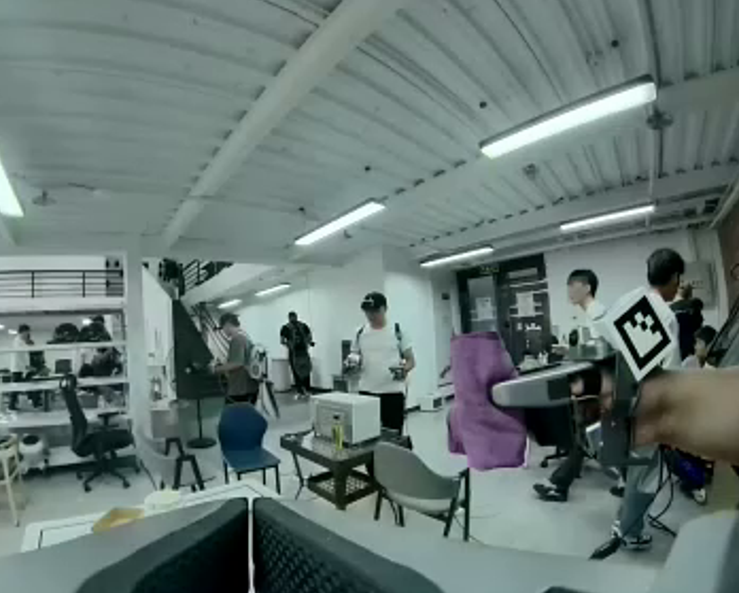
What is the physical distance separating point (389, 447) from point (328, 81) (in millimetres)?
2389

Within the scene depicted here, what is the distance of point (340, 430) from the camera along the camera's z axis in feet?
6.582

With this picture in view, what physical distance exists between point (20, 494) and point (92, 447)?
0.931 meters

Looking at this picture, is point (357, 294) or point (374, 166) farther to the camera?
point (357, 294)

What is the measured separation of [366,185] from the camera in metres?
3.933

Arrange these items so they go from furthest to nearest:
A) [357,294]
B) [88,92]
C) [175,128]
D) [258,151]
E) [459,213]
[357,294] > [459,213] > [258,151] > [175,128] > [88,92]

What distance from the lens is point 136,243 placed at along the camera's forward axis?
3709 millimetres

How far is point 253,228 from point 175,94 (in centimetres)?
286.8

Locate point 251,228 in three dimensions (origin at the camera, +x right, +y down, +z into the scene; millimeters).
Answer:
(-1691, -1059, 4567)

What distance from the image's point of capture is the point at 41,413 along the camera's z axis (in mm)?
2311

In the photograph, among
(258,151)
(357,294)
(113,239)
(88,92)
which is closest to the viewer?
(88,92)

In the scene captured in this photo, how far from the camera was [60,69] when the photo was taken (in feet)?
3.786

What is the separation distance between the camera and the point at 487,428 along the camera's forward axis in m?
0.315

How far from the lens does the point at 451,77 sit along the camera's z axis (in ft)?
7.486

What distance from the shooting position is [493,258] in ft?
22.673

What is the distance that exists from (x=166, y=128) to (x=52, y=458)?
370.2 centimetres

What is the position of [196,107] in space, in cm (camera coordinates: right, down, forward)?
(-114.0, -144.3, 198.3)

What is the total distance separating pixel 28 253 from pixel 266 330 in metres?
4.270

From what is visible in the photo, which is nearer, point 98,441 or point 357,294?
point 98,441

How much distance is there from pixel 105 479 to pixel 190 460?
5.855 ft

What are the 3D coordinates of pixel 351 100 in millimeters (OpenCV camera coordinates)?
(-59, -1503, 2391)

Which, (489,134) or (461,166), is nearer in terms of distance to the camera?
(489,134)

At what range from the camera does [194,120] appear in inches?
82.83
